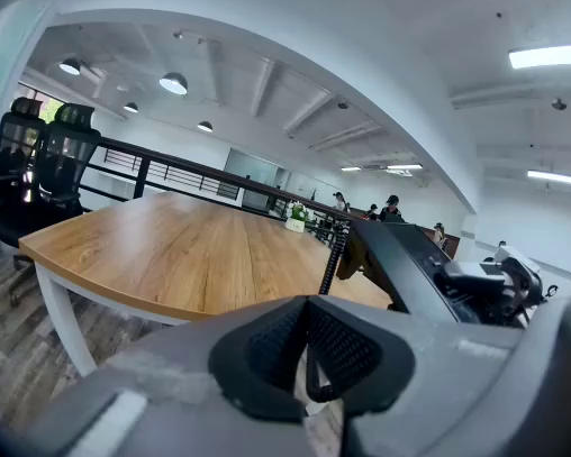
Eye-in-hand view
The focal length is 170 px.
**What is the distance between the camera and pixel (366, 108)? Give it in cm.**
143.9

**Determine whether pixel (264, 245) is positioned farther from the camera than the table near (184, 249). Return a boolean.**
true

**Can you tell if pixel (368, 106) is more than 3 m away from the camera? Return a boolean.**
false

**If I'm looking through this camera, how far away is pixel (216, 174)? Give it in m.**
1.156

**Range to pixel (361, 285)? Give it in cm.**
53.7

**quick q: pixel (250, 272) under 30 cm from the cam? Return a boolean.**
false

